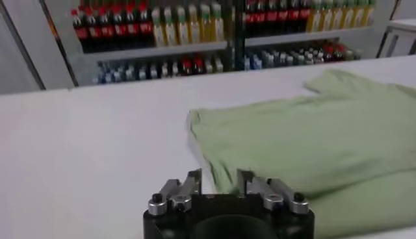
Along the camera's viewing axis, the point at (196, 97) is 569 mm out.
The shirt at pixel (312, 143) appears at a camera distance of 392 mm.
Between the point at (16, 35) and the point at (135, 175), the nearer to the camera turns out to be the point at (135, 175).
Measured from the camera, the point at (128, 26) is 1193 mm away.
The camera sees the point at (275, 27) at a depth of 1329 mm.
From the lens, the point at (52, 191) is about 346 mm away.
